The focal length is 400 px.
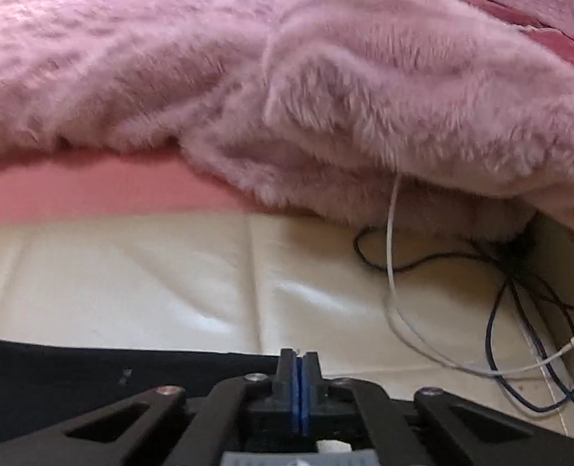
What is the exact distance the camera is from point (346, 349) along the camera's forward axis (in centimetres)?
23.9

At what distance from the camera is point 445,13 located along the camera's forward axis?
0.237 m

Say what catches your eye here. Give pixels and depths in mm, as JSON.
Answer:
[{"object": "bench", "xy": [143, 274], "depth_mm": 272}, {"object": "pants", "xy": [35, 377], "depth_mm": 185}, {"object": "blanket", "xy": [413, 107], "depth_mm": 204}]

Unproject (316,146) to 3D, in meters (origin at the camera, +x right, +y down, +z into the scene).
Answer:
(0.019, -0.055, 0.250)

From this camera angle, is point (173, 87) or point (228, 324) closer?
point (228, 324)

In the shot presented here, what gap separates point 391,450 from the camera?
60 mm

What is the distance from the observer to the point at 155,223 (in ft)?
1.031

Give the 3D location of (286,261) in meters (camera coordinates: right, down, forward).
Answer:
(0.000, 0.020, 0.291)

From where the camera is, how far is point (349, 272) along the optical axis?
0.287 m

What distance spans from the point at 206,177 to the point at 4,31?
2.254ft

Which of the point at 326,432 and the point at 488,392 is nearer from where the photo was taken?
the point at 326,432

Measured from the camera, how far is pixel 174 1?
0.737 metres

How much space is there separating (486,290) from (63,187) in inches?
14.92

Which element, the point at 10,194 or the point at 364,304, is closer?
the point at 364,304

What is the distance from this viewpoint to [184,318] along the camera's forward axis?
9.76 inches

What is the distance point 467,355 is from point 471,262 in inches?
3.70

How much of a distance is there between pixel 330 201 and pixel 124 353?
0.185 m

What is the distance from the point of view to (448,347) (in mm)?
243
